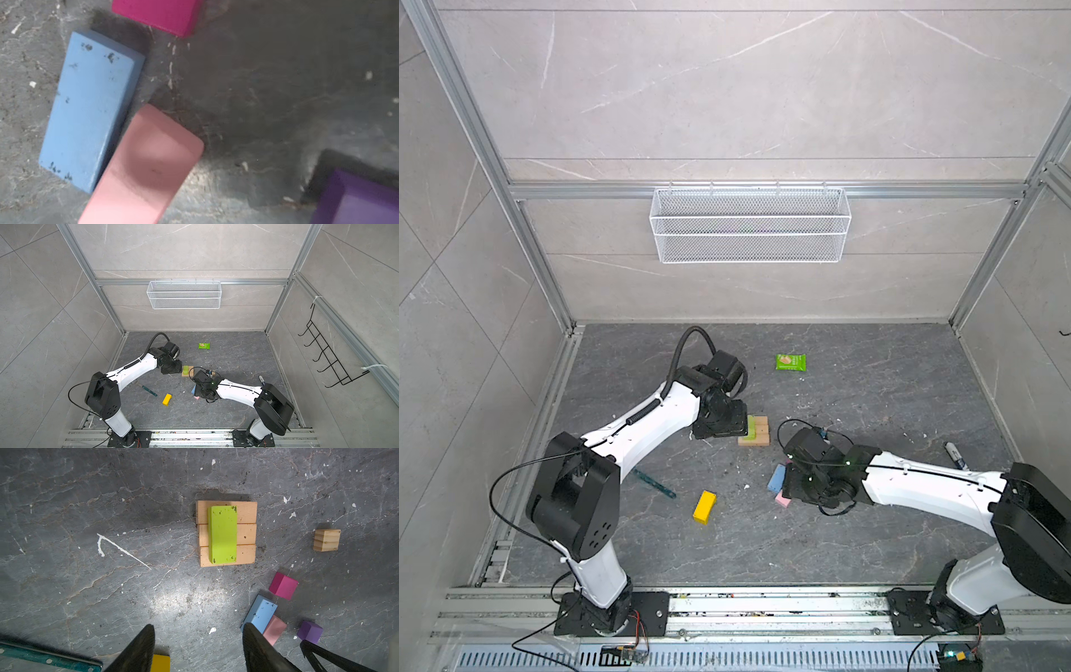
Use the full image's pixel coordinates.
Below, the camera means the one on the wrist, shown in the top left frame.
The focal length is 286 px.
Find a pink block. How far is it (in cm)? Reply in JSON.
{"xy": [142, 182], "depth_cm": 11.5}
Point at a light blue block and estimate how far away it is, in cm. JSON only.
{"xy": [90, 111], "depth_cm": 11.6}
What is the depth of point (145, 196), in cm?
11.6
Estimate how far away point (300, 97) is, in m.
0.107
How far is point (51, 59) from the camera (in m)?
0.135
